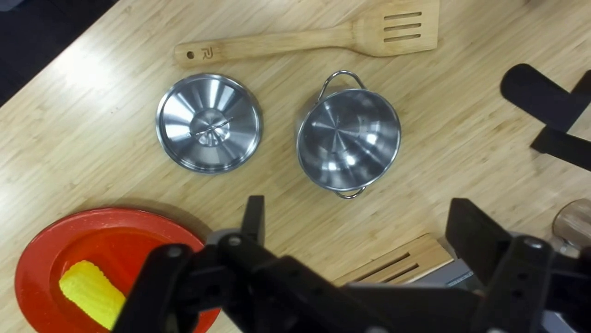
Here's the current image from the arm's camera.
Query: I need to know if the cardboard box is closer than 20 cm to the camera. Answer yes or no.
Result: not visible
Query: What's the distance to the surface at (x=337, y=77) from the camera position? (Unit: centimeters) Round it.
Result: about 40 cm
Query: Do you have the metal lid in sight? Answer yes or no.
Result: yes
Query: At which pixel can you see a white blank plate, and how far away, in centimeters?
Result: white blank plate not visible
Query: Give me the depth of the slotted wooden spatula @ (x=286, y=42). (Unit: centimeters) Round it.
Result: about 36 cm
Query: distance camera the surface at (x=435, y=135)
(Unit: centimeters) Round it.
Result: about 46 cm
